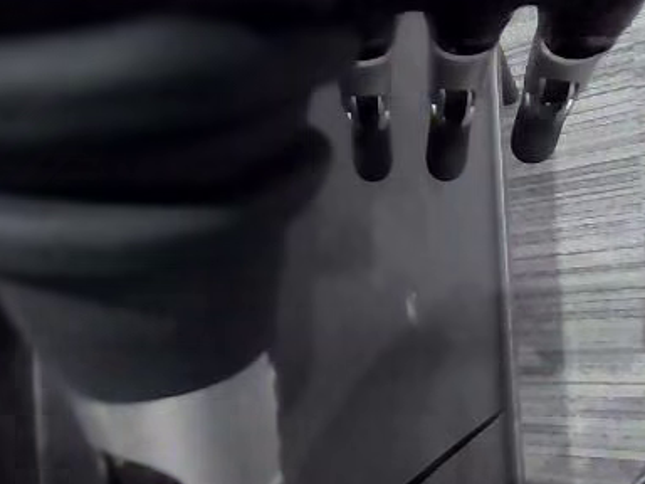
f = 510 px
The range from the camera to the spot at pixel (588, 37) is 10.7 centimetres.
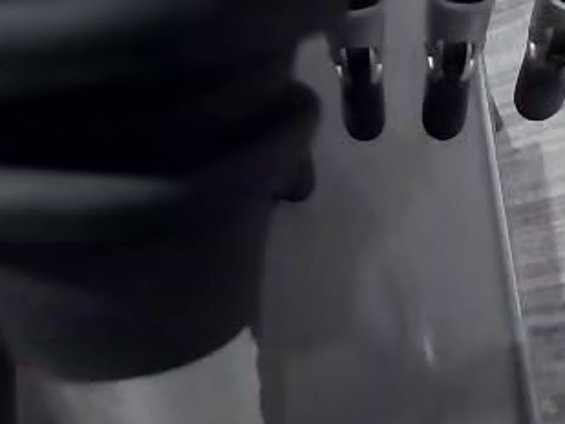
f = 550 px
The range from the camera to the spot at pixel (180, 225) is 5.6 centimetres.
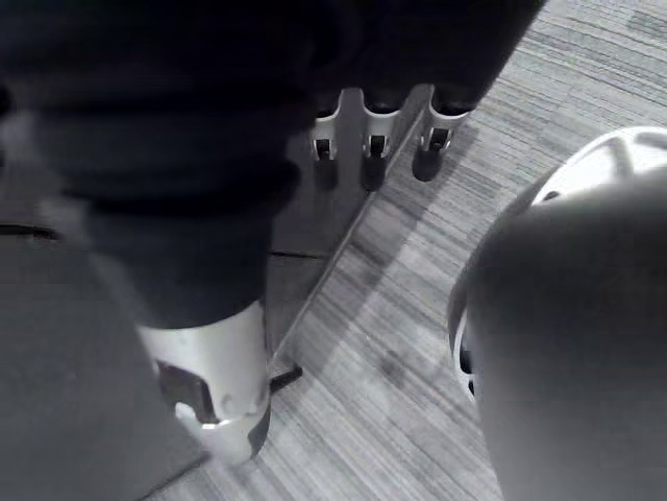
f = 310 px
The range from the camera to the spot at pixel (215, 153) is 4.7 centimetres.
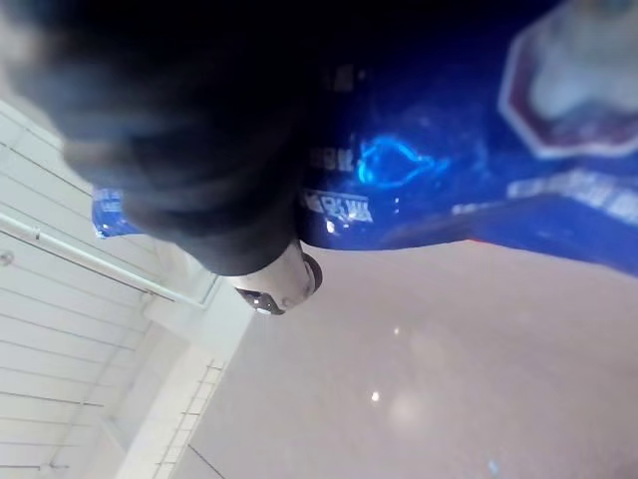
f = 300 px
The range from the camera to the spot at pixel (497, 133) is 6.2 centimetres.
